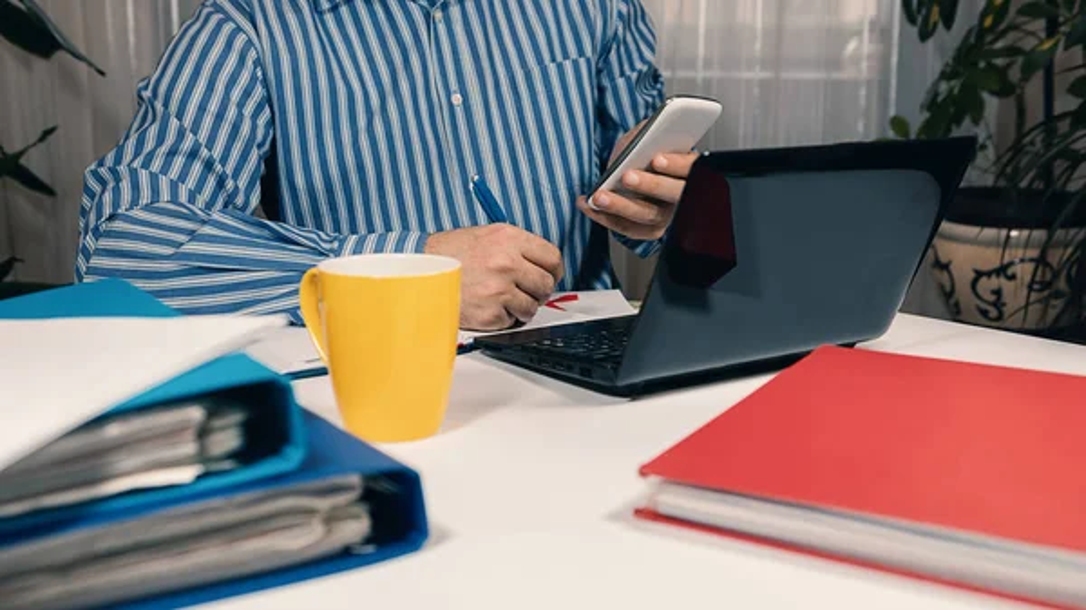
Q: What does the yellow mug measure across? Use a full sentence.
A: Measured across, the yellow mug comes to 88 mm.
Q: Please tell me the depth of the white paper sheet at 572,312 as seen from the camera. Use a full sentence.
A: The estimated depth of the white paper sheet at 572,312 from the camera is 1349 mm.
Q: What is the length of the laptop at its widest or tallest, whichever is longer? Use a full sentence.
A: Taking its longest dimension, the laptop measures about 328 mm.
